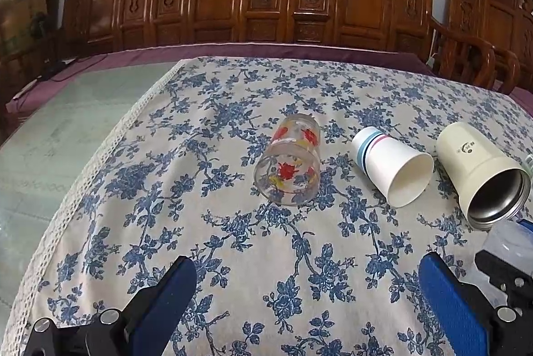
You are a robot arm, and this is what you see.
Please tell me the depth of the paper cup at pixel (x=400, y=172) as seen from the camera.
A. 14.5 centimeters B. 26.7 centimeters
B. 26.7 centimeters
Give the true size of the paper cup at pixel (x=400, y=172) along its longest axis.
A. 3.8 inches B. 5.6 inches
A. 3.8 inches
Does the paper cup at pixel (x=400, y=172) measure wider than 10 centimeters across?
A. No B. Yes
A. No
